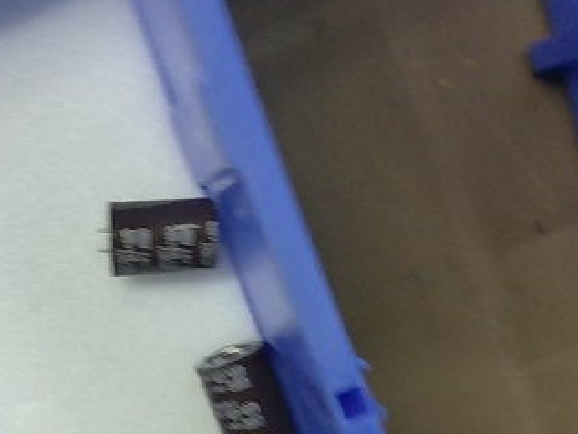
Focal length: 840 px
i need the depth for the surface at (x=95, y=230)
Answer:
About 35.3 cm
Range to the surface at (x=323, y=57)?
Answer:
About 39.1 cm
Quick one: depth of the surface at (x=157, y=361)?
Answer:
About 35.8 cm
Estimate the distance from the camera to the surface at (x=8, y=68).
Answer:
About 34.8 cm
